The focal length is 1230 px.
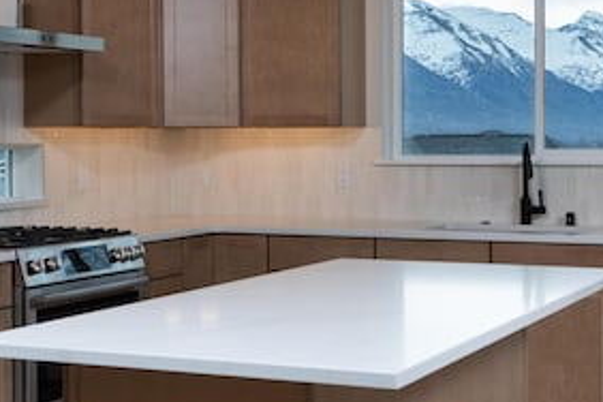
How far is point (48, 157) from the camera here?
5.27 metres

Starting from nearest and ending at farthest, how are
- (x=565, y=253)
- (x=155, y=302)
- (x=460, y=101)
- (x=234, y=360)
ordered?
(x=234, y=360)
(x=155, y=302)
(x=565, y=253)
(x=460, y=101)

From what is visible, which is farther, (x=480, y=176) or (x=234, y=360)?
(x=480, y=176)

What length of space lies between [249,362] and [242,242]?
3188 mm

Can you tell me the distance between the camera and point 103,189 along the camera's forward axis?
5622 millimetres

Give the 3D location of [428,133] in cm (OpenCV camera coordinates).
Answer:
(59, -31, 569)

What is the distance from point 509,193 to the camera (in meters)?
5.44

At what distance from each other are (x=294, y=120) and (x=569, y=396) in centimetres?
174

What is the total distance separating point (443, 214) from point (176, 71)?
136 centimetres

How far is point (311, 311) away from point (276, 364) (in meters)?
0.63

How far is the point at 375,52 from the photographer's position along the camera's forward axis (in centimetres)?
569

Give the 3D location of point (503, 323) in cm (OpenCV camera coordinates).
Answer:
(42, 26, 256)

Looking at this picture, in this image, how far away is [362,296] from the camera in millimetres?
3016

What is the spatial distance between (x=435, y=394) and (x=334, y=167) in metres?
2.91

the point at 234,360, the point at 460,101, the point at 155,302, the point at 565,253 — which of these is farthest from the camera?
the point at 460,101

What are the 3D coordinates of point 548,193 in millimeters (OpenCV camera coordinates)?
(1086, -32, 5365)

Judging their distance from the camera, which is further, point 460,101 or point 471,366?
point 460,101

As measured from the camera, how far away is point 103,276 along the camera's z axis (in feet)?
14.7

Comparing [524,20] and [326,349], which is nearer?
[326,349]

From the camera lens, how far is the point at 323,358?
219 centimetres

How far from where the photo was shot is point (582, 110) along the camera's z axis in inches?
212

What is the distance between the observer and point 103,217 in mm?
5620

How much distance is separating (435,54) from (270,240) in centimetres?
120
